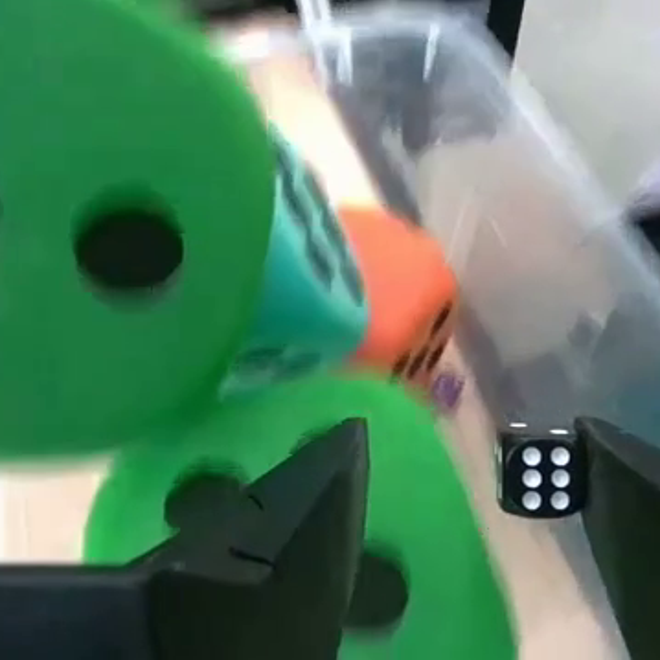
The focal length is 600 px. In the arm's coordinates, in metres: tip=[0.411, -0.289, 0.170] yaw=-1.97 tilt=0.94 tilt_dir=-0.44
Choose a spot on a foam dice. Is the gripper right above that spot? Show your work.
Foam dice: pixel (539, 455)
Going straight down, the gripper lands at: (463, 476)
Offset right in the image ≈ 0.009 m
Offset up in the image ≈ -0.006 m, ignoring height (the point only appears above the landing spot because of the viewpoint)
Image right, in the arm's axes = (cos(yaw), sin(yaw)) = (cos(-1.97), sin(-1.97)) = (-0.389, -0.921)
Image up, in the arm's axes = (-sin(yaw), cos(yaw)) = (0.921, -0.389)
Move = offset right * image right + offset up * image up = 0.009 * (-0.389, -0.921) + (-0.006) * (0.921, -0.389) = (-0.009, -0.006) m
Goal = tip + move = (0.411, -0.289) + (-0.009, -0.006) = (0.402, -0.295) m
Length of the move = sqrt((-0.009)^2 + (-0.006)^2) = 0.011 m
Lined up (within 0.02 m)? 0.011 < 0.02, so yes
